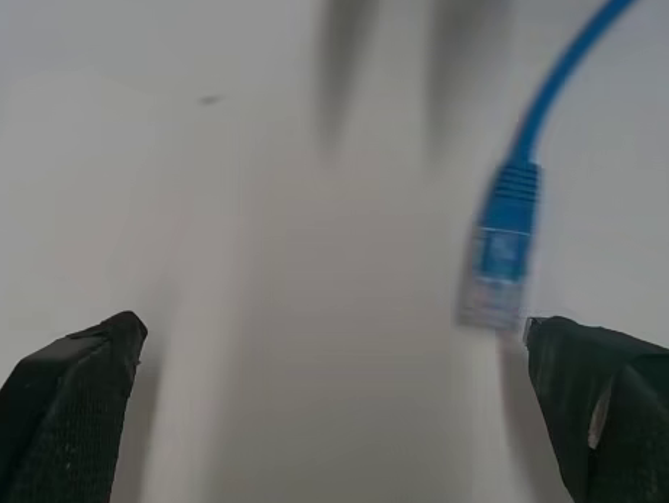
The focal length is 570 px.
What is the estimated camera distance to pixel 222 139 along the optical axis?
15.3 centimetres

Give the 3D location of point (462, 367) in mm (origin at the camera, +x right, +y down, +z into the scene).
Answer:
(25, 23, 116)

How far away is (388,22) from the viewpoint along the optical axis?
17.2 cm

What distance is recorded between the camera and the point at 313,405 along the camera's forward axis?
113 mm

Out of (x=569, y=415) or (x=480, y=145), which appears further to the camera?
(x=480, y=145)

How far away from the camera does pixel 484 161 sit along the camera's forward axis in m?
0.142

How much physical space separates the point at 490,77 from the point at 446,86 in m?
0.012

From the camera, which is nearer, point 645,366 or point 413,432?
point 645,366

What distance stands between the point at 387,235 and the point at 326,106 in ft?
0.147

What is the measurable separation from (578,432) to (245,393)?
0.062 meters

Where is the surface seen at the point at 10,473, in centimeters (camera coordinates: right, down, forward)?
(-3.4, 2.4, 5.6)

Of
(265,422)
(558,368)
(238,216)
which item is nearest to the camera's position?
(558,368)

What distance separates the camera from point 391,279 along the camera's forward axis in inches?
5.00

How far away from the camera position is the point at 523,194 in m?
0.134

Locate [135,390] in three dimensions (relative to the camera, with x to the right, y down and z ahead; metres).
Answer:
(-0.042, 0.030, 0.117)

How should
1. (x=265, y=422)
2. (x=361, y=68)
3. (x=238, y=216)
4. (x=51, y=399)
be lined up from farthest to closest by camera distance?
(x=361, y=68)
(x=238, y=216)
(x=265, y=422)
(x=51, y=399)

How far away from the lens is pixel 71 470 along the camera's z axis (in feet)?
0.224

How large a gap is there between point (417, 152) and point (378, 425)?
0.226 ft

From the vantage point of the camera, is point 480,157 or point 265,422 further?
point 480,157

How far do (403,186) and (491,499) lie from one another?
7.2cm

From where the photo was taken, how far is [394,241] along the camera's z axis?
0.434ft

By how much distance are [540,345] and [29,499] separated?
0.079 meters

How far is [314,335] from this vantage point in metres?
0.121
